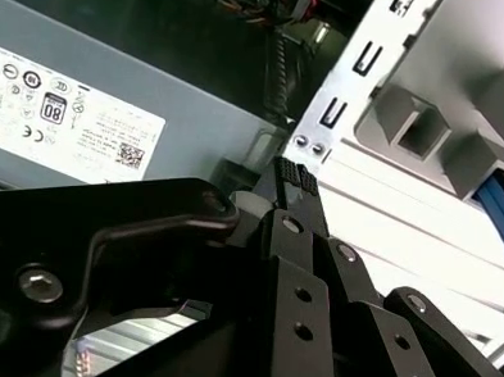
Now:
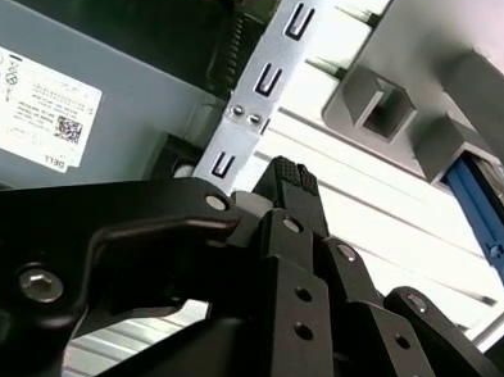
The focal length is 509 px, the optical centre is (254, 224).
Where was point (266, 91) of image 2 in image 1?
[330, 123]
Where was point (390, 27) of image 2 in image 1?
[424, 47]
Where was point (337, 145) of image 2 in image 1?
[368, 161]
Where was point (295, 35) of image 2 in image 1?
[362, 71]
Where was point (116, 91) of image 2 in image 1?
[178, 120]
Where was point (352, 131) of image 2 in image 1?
[387, 150]
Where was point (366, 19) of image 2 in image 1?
[402, 40]
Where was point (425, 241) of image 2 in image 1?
[450, 254]
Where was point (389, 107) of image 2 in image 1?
[423, 126]
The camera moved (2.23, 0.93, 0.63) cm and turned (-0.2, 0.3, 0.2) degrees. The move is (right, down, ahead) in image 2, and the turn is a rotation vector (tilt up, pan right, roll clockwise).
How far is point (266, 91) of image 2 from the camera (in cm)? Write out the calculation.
Match in image 1: (330, 123)
Lens distortion: small
With the camera's turn undone = (330, 123) rotated by (0.2, -0.3, -0.2) degrees = (327, 121)
Shift in x = 327 - 266 = 61 px
Pixels from centre = 327 - 254 = 73 px
Depth = (focal length × move right - pixels from centre × move ahead) / shift = (509 × 2.23 - 73 × 0.63) / 61 = (1135.07 - 45.99) / 61 = 1089.08 / 61 = 17.9 cm
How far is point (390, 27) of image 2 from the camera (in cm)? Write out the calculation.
Match in image 1: (424, 47)
Lens distortion: small
With the camera's turn undone = (424, 47) rotated by (0.2, -0.3, -0.2) degrees = (421, 45)
Shift in x = 421 - 390 = 31 px
Pixels from centre = 421 - 254 = 167 px
Depth = (focal length × move right - pixels from centre × move ahead) / shift = (509 × 2.23 - 167 × 0.63) / 31 = (1135.07 - 105.21) / 31 = 1029.86 / 31 = 33.2 cm
